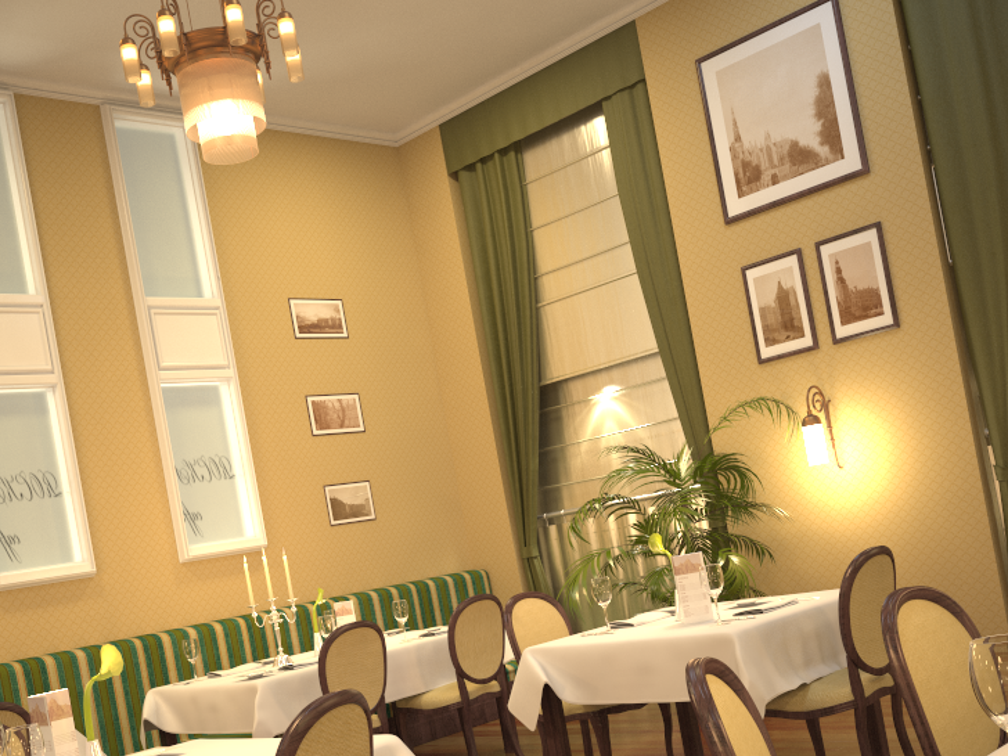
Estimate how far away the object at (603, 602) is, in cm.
519.4
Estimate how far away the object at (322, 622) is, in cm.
691.1
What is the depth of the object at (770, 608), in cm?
491.0
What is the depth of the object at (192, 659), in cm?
659.2
